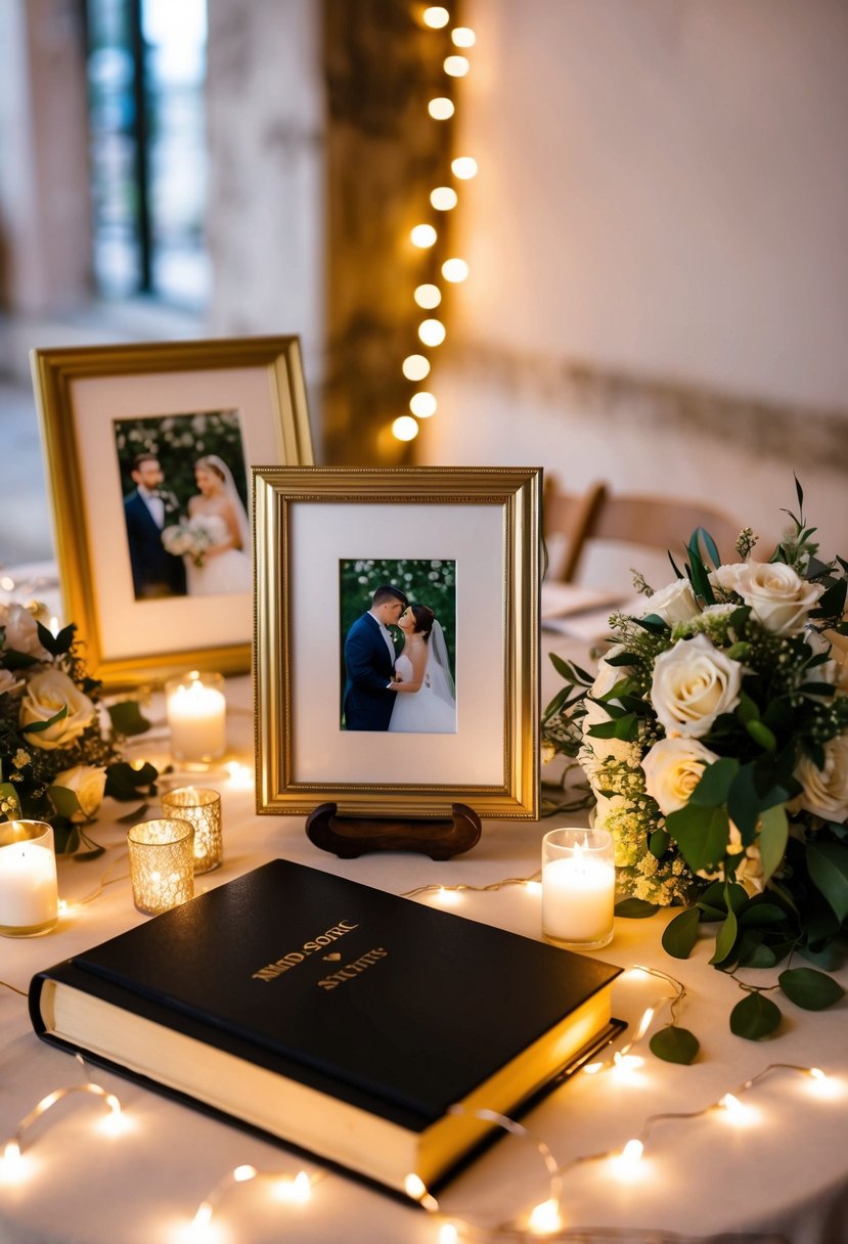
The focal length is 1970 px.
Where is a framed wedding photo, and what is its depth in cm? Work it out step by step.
Position in the image: (397, 640)
Opposite edges: (394, 470), (402, 817)
Size in pixels = √((402 - 394)² + (817 - 470)²) = 347 px
Physical size ≈ 22.7 cm
Distance from the camera = focal length · physical size / size in pixels = 1970 · 22.7 / 347 = 128.9 cm
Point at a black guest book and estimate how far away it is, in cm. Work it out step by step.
Position in the image: (328, 1014)
Opposite edges: (30, 989), (592, 1038)
Size in pixels = √((592 - 30)² + (1038 - 989)²) = 564 px
Physical size ≈ 29.9 cm
Distance from the camera = focal length · physical size / size in pixels = 1970 · 29.9 / 564 = 104.4 cm
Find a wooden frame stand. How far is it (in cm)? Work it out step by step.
Position in the image: (393, 833)
Opposite edges: (306, 833), (479, 834)
Size in pixels = √((479 - 306)² + (834 - 833)²) = 173 px
Physical size ≈ 11.1 cm
Distance from the camera = focal length · physical size / size in pixels = 1970 · 11.1 / 173 = 126.4 cm
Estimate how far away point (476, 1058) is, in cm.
100.0
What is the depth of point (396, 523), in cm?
128.3
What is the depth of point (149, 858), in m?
1.179
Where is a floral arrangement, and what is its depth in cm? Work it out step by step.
Position in the image: (726, 760)
Opposite edges: (702, 531), (751, 1034)
Size in pixels = √((751 - 702)² + (1034 - 531)²) = 505 px
Physical size ≈ 29.5 cm
Distance from the camera = focal length · physical size / size in pixels = 1970 · 29.5 / 505 = 115.1 cm
